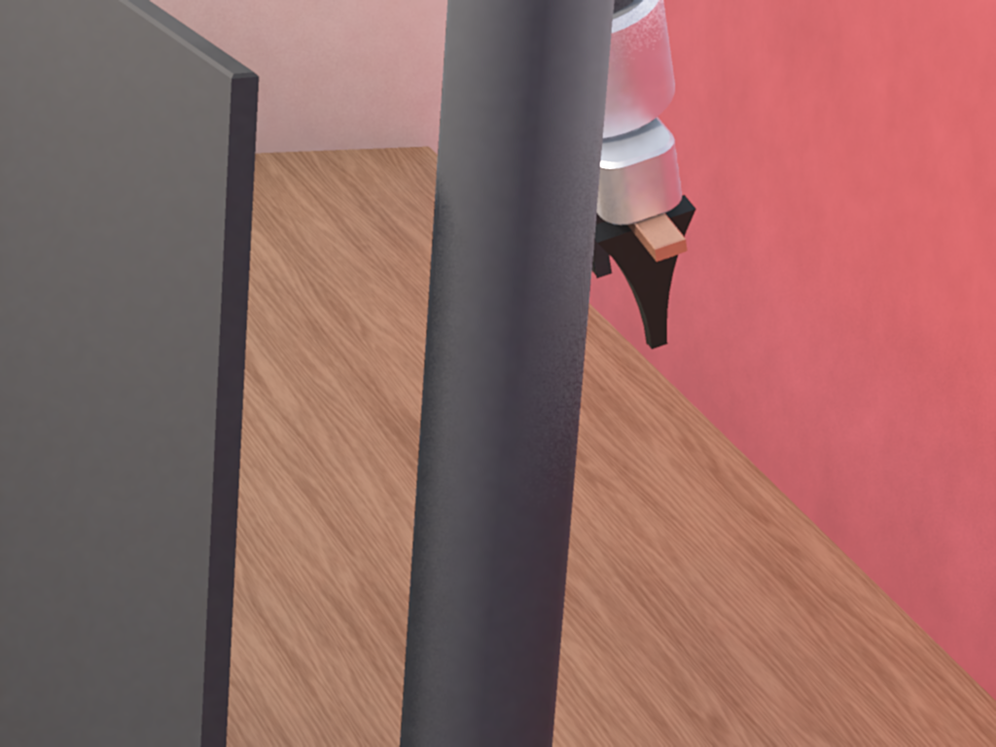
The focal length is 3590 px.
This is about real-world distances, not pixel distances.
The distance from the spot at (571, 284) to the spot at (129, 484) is 15.6 centimetres.
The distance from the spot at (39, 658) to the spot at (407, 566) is 61.9 centimetres.
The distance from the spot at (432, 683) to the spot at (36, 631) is 17.0 centimetres.
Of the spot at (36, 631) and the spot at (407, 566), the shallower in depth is the spot at (36, 631).
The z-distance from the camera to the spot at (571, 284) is 96.3 centimetres.
